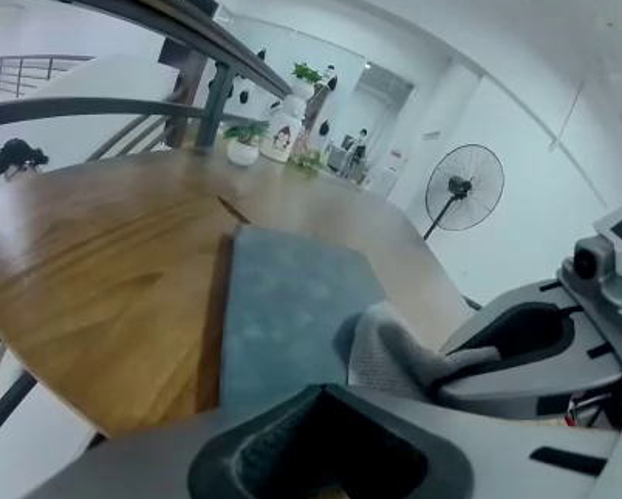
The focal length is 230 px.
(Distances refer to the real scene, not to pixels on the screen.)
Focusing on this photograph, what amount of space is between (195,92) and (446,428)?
3.165 m

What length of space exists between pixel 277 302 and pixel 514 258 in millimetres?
3275

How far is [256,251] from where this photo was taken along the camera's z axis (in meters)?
0.190

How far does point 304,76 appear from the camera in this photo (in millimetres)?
559

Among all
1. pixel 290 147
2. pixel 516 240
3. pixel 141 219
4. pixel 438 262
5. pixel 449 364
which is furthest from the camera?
pixel 516 240

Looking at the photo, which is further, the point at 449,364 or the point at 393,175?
the point at 393,175

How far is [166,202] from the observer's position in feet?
0.739

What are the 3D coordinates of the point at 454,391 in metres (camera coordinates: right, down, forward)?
(0.078, 0.075, 0.100)

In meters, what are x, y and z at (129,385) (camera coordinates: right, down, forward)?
(-0.085, 0.060, 0.082)

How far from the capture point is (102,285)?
116 millimetres

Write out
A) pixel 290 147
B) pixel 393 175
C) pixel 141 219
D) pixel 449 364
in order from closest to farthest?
pixel 449 364
pixel 141 219
pixel 290 147
pixel 393 175

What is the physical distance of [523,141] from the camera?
6.010ft

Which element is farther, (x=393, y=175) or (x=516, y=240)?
(x=393, y=175)

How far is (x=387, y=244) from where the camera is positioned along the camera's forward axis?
1.389 ft

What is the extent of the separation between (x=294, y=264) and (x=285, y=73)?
15.099ft

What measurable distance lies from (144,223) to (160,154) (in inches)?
8.90

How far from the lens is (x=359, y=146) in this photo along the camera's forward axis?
3.916m

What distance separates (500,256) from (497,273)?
0.229 m

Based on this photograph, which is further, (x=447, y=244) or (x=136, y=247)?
(x=447, y=244)

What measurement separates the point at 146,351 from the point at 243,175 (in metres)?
0.357

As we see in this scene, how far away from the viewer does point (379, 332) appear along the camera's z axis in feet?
0.458

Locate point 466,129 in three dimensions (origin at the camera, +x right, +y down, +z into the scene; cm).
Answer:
(149.9, -121.2, 193.0)

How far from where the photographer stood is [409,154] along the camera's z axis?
290.3 centimetres
